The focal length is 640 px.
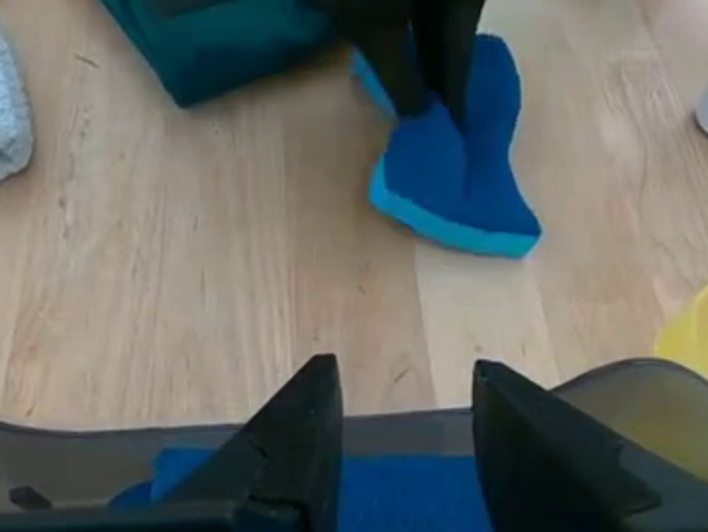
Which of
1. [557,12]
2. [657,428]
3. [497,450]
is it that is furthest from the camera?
[557,12]

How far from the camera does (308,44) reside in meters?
0.28

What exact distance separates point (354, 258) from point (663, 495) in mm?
185

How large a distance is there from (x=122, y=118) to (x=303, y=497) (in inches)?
9.31

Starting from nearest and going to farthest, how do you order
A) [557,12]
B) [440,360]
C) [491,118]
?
[440,360]
[491,118]
[557,12]

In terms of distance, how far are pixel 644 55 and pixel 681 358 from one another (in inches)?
8.05

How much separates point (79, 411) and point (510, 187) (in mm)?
176

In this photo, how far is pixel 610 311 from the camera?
24.2 centimetres

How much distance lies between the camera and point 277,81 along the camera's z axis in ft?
0.93

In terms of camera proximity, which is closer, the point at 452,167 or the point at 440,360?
the point at 440,360

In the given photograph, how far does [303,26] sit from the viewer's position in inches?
10.83

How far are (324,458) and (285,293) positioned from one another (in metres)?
0.16

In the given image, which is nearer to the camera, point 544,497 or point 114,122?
point 544,497

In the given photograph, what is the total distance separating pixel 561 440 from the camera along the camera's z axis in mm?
74

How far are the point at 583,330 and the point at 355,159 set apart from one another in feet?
0.37

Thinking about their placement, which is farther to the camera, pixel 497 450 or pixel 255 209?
pixel 255 209

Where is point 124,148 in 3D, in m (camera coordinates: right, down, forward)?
(-0.092, -0.047, 0.255)

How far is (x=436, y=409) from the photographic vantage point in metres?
0.21

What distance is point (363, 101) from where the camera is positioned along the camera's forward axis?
282 mm

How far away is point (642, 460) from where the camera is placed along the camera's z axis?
6.9 cm

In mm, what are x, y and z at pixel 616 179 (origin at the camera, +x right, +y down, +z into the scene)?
(113, -37, 275)

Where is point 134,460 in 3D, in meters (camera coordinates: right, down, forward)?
(-0.065, 0.058, 0.187)

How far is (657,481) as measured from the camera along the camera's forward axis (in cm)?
6.4
